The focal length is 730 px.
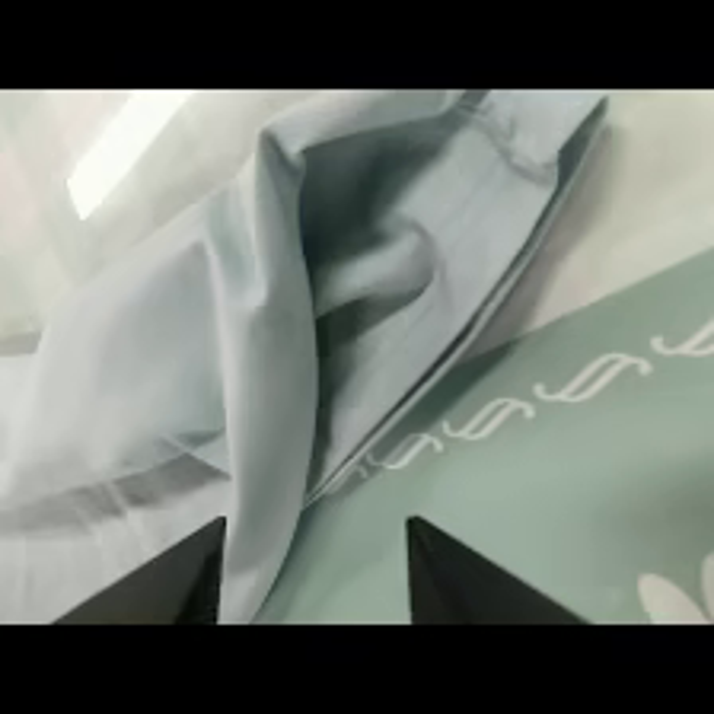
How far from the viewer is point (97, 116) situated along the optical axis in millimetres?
328

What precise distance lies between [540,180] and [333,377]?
0.336ft

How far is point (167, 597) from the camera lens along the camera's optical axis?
0.464ft

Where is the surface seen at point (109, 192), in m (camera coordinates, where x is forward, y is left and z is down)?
(0.336, 0.092, -0.094)

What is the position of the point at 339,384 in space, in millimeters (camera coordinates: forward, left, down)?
(270, -11, -5)

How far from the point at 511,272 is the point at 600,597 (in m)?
0.10

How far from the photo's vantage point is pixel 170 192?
1.018 feet

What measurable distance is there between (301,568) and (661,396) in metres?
0.17

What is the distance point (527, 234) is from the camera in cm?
20.9

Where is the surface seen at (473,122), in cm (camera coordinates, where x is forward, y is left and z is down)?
(21.4, -4.8, -8.0)

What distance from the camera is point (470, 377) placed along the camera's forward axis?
23.4 centimetres

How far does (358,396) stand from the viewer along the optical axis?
0.26m

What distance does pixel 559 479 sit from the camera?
0.22 metres

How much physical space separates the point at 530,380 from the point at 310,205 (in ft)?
0.32

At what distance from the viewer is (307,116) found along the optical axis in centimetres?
24.0

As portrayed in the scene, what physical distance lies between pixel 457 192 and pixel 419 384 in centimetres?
6.3

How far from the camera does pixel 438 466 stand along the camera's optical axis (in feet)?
0.82

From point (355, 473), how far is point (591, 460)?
9.0 cm
